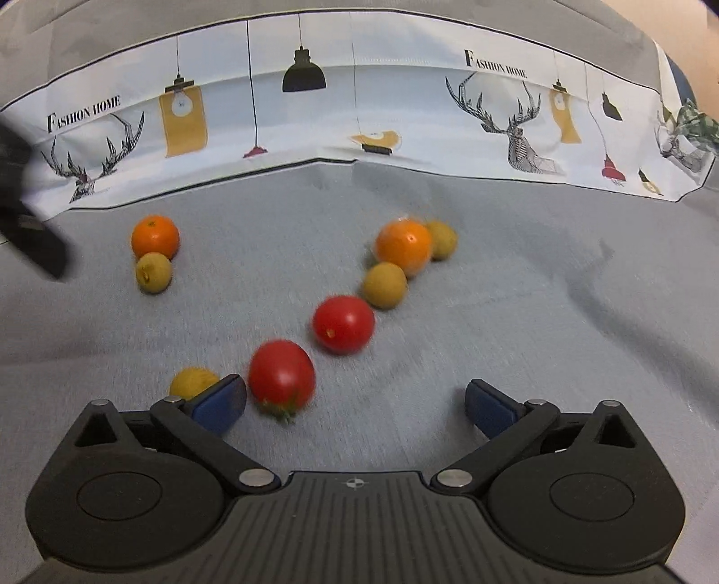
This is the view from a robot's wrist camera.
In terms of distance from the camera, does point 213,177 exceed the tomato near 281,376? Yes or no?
yes
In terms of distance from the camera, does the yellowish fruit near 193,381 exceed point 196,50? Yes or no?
no
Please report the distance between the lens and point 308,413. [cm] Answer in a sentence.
The range from the camera to point 308,413 is 13.4cm.
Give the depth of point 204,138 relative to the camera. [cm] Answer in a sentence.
From where the picture was taken, point 204,138 is about 36.6cm away.
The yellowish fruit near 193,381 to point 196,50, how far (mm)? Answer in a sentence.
The Euclidean distance from the yellowish fruit near 193,381 to point 196,50 measures 418mm.
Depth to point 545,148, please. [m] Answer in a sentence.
Measured from the camera, point 545,148 is 0.430m away.
